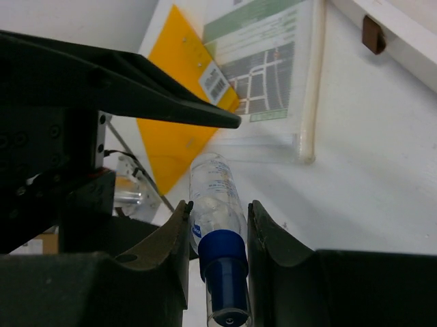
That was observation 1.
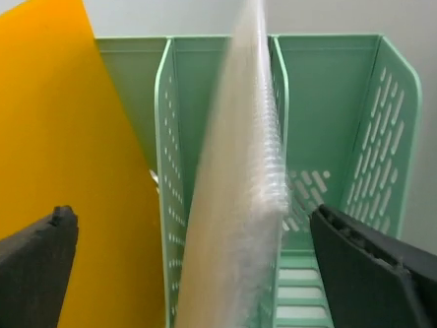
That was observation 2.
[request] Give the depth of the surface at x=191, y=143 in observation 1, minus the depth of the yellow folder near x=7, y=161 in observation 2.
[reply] 250 millimetres
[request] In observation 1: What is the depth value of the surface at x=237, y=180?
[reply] 379 millimetres
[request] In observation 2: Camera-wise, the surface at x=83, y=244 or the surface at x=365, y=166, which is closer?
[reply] The surface at x=83, y=244
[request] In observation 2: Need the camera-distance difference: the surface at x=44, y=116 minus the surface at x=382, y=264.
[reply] 133 millimetres
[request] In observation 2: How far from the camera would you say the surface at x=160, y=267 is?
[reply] 368 millimetres
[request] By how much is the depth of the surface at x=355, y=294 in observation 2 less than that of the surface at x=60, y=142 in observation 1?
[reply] 30 millimetres
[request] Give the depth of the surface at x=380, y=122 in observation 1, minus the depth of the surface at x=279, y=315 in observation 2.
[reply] -138 millimetres
